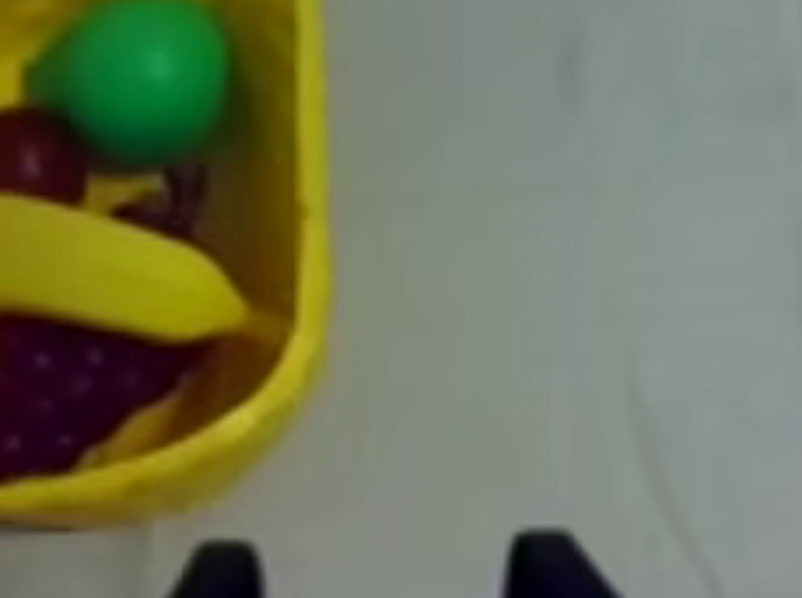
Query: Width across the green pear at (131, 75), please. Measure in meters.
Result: roughly 0.069 m
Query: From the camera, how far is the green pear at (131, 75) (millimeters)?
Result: 489 mm or so.
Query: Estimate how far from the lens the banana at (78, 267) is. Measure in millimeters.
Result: The camera is 448 mm from the banana at (78, 267).
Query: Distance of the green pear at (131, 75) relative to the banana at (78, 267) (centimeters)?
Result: Roughly 7.9 cm in a straight line.
